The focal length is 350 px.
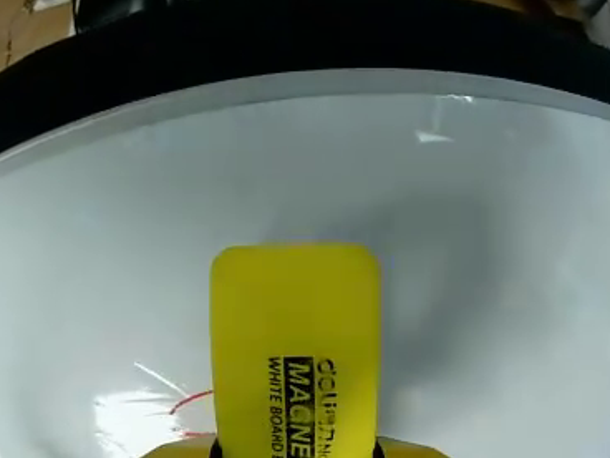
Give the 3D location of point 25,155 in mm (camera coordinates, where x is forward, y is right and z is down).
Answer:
(149, -155, -50)

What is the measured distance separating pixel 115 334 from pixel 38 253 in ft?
0.203

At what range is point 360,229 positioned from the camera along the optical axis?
6.05 inches

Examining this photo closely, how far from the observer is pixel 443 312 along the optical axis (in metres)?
0.150

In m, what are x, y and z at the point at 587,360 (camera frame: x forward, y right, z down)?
(0.152, 0.177, 0.071)

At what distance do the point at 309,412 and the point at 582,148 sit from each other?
236 millimetres

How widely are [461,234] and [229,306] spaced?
0.119 m

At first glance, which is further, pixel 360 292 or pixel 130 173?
pixel 130 173

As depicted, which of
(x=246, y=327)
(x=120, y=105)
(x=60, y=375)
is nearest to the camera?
(x=246, y=327)

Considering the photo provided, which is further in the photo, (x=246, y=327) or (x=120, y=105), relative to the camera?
(x=120, y=105)

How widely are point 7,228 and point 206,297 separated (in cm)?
12.5

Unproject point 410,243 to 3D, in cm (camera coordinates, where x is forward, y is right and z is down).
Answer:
(15.4, 4.8, 0.5)

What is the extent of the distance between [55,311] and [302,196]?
13.2 cm

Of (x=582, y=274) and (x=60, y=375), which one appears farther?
(x=582, y=274)

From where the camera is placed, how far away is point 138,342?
0.449 feet

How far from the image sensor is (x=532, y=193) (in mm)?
166

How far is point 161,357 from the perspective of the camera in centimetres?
13.7

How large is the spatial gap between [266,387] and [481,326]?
0.118 meters

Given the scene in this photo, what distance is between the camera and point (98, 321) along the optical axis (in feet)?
0.449

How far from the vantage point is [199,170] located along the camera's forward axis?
15.3cm

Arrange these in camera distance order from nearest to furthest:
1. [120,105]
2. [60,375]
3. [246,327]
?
[246,327] → [60,375] → [120,105]

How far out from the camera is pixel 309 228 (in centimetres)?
15.2

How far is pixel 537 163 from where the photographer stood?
0.559 feet
